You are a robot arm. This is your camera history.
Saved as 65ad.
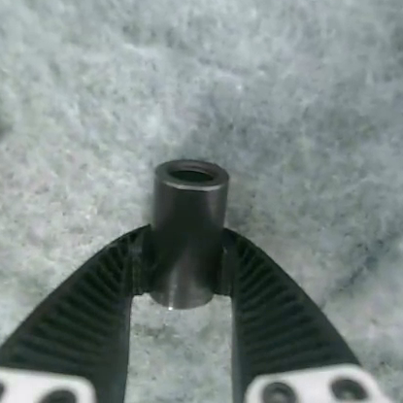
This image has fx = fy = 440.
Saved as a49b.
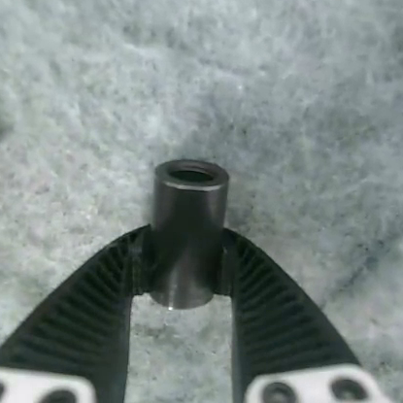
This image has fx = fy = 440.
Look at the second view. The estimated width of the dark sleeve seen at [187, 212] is 1.7 centimeters.
